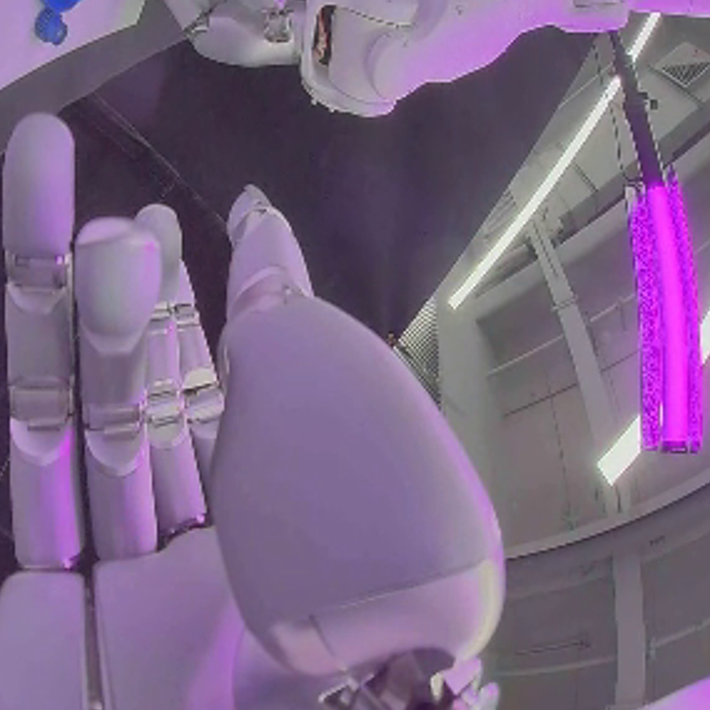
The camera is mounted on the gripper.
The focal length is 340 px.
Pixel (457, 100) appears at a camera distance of 105 cm.
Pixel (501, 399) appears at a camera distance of 298 cm.
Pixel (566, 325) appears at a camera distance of 232 cm.
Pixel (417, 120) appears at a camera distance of 106 cm.
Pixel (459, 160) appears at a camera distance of 118 cm.
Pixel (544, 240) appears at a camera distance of 263 cm.
